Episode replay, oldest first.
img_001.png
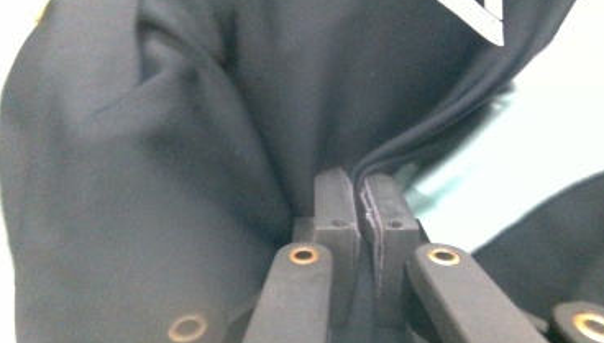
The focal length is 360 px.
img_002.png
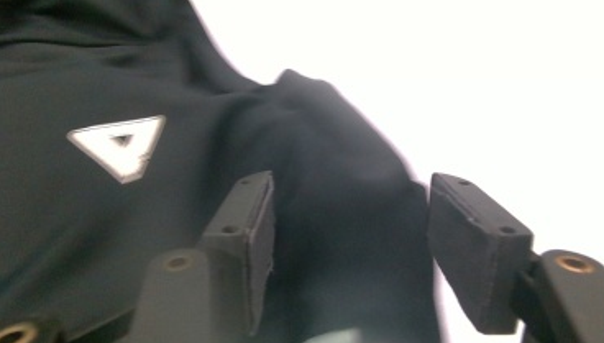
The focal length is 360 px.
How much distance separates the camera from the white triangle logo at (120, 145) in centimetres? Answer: I'd say 19.1 centimetres.
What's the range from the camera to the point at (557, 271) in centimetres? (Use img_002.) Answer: 5.8 centimetres from the camera.
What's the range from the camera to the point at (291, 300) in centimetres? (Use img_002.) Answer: The point at (291, 300) sits about 15.0 centimetres away.
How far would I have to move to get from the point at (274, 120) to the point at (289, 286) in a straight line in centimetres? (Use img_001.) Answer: That's roughly 7.6 centimetres.
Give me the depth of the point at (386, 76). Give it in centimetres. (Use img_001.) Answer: 12.7 centimetres or so.
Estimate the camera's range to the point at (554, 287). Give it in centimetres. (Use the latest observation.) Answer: Around 5.6 centimetres.
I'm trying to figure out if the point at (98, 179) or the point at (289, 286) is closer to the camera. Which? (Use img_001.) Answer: That's the point at (289, 286).
